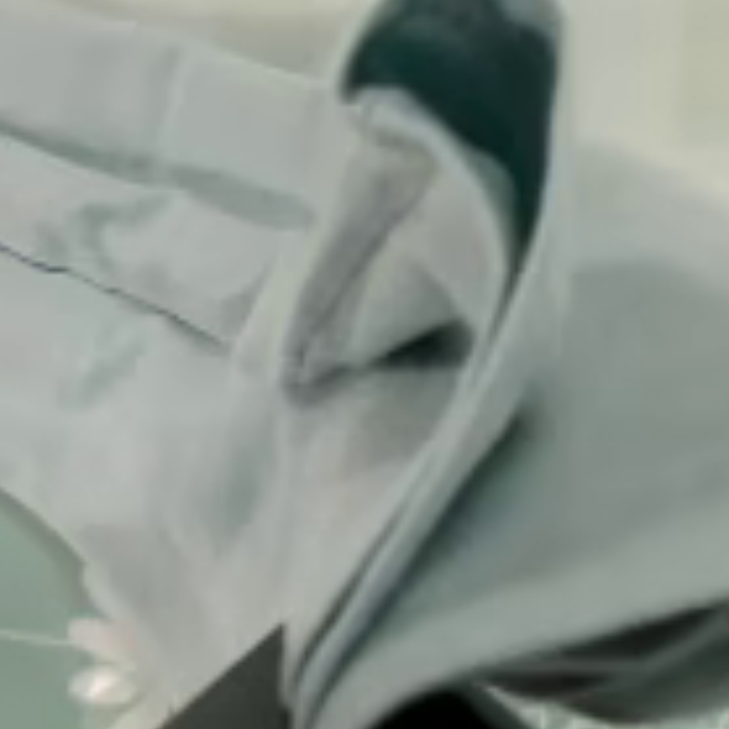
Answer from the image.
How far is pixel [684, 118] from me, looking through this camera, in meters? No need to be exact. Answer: 0.36
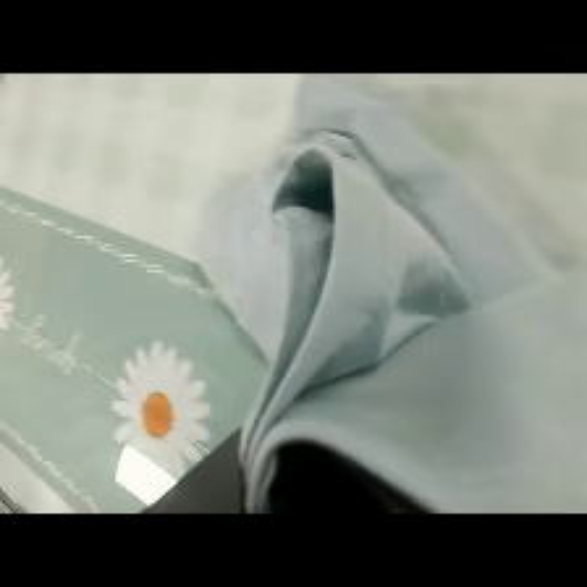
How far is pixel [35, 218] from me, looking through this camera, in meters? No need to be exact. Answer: 0.66
